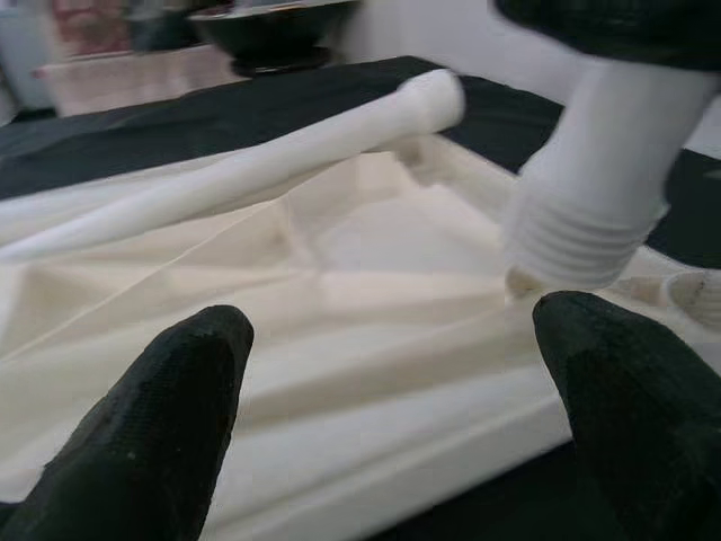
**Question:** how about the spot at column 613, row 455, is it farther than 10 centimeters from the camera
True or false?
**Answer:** false

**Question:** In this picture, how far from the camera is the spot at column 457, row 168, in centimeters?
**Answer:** 39.5 centimeters

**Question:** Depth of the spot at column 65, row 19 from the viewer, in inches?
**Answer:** 42.3 inches

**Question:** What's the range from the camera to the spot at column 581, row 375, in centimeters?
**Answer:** 8.0 centimeters

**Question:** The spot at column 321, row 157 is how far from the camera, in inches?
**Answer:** 15.0 inches

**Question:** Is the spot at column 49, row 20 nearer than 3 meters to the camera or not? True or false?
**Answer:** true

